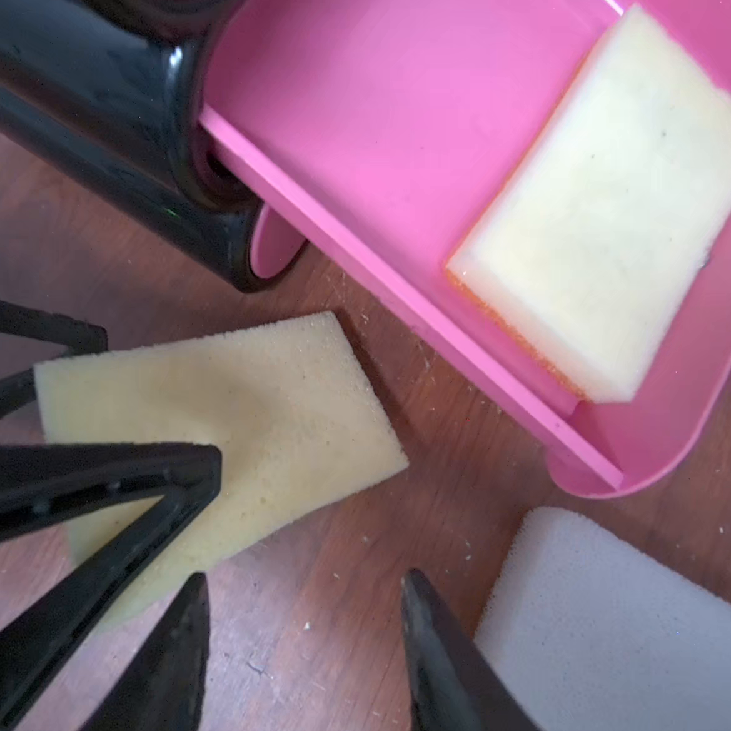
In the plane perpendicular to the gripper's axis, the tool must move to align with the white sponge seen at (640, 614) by 11 cm to the right and 5 cm down.
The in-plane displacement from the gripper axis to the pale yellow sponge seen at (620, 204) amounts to 11 cm to the right and 7 cm up.
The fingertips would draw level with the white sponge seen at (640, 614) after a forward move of 3 cm.
